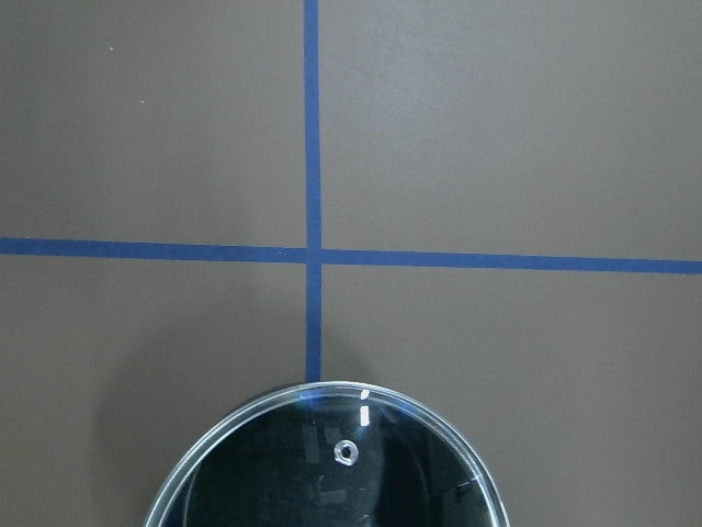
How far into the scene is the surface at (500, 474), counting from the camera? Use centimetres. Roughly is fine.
33 centimetres
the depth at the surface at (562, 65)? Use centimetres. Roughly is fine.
38 centimetres
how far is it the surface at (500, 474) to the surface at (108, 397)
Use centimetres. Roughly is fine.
25 centimetres
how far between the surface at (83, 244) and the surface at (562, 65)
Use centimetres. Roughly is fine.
35 centimetres
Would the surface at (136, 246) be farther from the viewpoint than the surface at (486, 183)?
no
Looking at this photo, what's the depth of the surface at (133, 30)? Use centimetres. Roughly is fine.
32 centimetres
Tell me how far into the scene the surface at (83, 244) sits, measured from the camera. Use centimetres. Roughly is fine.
30 centimetres
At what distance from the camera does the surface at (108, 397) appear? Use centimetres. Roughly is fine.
30 centimetres
